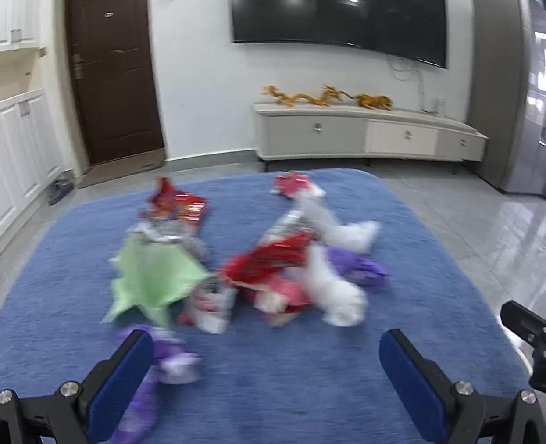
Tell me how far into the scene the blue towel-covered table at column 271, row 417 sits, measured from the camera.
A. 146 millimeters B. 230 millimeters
A. 146 millimeters
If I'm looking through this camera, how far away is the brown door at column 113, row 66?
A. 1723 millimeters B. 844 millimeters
A. 1723 millimeters
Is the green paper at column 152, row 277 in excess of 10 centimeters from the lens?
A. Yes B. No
A. Yes
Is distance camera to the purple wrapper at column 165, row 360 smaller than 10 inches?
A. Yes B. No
A. Yes
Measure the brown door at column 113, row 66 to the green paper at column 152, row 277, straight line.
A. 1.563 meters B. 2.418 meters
B. 2.418 meters
